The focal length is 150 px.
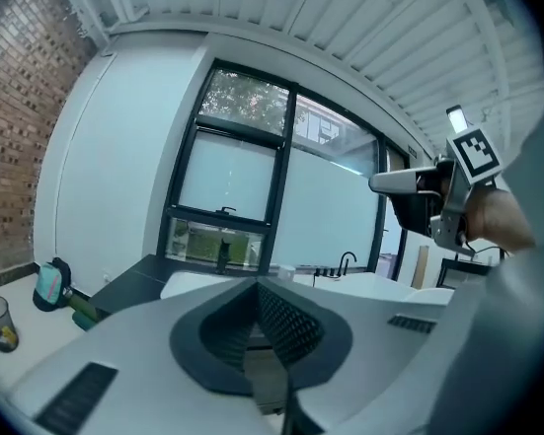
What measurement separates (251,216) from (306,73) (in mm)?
2232

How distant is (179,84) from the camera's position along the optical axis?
3.207ft

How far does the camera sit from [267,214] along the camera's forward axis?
1753 mm

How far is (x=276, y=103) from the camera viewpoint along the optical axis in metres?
1.75

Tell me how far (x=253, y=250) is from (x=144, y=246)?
1.15 meters

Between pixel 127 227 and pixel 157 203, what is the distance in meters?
0.35

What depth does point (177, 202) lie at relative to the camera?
1381 mm

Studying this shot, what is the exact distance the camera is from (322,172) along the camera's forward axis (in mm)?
2087

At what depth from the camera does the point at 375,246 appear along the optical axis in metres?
2.64

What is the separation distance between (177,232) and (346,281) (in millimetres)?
2201

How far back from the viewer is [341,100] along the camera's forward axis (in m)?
2.01

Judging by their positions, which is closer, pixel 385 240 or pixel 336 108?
pixel 336 108

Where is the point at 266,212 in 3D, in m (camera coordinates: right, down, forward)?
(-0.069, -0.058, 1.759)

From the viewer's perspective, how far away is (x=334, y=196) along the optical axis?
7.195ft

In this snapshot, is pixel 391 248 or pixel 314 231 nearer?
pixel 314 231

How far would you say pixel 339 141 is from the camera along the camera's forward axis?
7.268ft

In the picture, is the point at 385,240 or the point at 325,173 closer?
the point at 325,173

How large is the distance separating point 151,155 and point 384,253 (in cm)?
411.9

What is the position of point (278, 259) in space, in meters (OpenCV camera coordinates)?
(0.091, 0.545, 1.901)

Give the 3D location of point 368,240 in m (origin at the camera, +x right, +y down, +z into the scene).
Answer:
(1.823, 0.456, 2.598)

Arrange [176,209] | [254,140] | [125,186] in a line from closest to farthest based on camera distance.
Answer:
[125,186], [176,209], [254,140]

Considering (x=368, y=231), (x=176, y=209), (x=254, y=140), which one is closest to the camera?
(x=176, y=209)

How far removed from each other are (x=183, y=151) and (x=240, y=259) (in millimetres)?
1397
